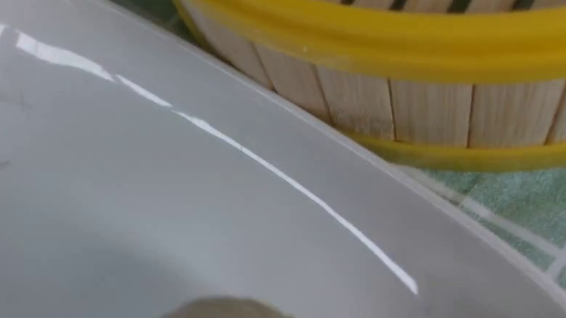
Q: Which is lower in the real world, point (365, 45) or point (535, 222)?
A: Point (535, 222)
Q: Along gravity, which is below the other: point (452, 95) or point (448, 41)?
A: Point (452, 95)
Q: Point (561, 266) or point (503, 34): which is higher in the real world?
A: Point (503, 34)
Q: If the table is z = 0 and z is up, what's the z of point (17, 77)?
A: Around 1.9 cm
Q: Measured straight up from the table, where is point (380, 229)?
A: Around 1.8 cm
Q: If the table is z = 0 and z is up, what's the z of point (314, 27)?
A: Around 6.6 cm
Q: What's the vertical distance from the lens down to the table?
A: Around 19.3 cm
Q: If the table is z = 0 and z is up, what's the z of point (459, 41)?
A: Around 6.7 cm
